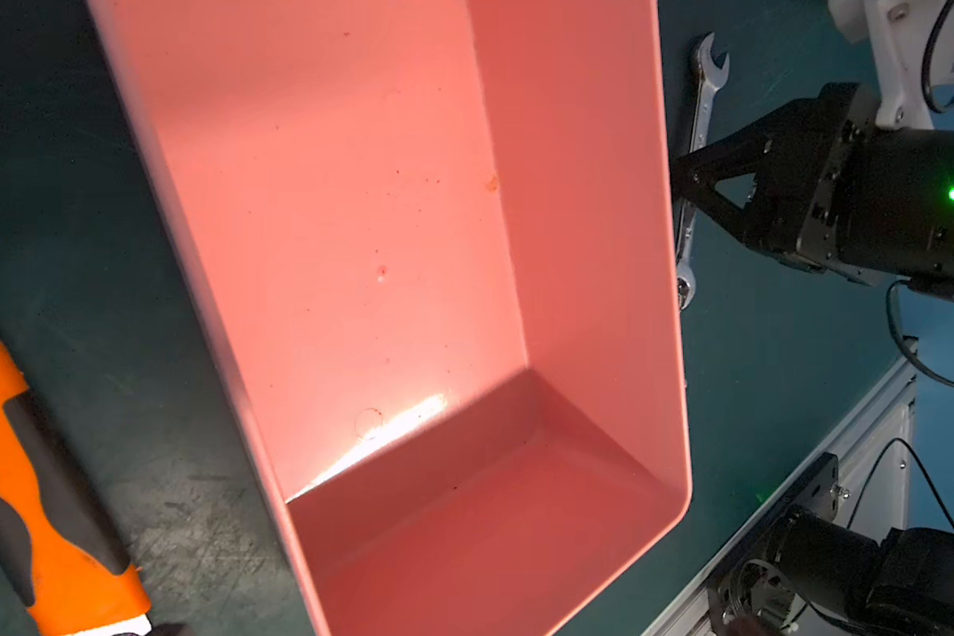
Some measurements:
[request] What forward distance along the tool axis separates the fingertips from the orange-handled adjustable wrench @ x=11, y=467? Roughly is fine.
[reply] About 5 cm.
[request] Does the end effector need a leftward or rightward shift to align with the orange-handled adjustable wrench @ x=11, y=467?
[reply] Left.
